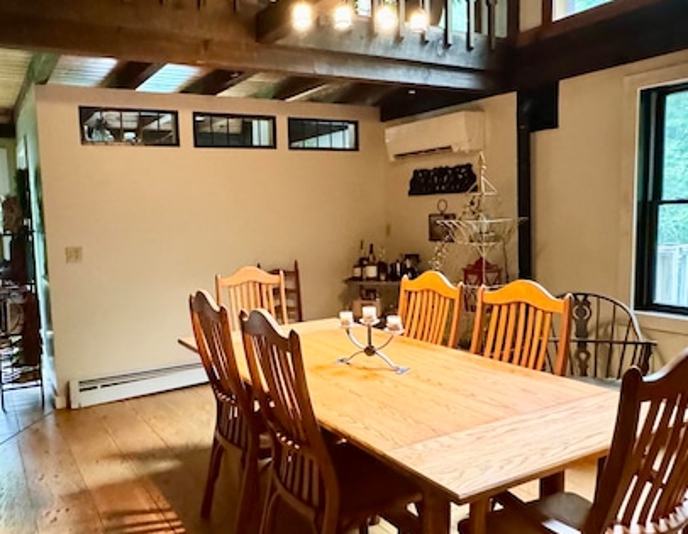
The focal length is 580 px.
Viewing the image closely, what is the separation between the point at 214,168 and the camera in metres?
4.63

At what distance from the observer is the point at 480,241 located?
4431 millimetres

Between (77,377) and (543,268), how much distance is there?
3441 millimetres

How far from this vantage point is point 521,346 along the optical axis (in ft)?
8.55

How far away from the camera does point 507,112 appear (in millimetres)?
4216

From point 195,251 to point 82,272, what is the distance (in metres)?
0.88

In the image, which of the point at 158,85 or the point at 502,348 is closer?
the point at 502,348

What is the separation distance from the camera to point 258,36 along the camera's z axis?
2.97 m

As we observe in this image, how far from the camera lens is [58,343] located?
4.11 m

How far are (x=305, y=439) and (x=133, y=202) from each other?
9.99ft

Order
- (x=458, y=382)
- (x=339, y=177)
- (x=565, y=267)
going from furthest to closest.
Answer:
(x=339, y=177) > (x=565, y=267) > (x=458, y=382)

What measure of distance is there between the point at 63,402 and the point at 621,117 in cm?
419

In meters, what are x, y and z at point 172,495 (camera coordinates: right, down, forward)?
(-0.85, 1.12, 2.85)

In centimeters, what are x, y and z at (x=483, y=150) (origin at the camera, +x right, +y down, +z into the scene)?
(105, -89, 444)

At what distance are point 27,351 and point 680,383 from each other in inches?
179

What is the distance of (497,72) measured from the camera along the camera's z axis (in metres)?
4.03

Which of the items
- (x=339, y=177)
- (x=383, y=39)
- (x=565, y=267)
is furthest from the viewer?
(x=339, y=177)

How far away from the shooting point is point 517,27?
405cm

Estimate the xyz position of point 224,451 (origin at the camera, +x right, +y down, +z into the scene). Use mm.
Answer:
(-550, 843, 2661)

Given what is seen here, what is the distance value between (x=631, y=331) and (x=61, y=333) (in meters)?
3.80

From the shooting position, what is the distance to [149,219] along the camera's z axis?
4392mm

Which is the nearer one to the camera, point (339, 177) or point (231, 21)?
point (231, 21)

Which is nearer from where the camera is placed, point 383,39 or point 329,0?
point 329,0
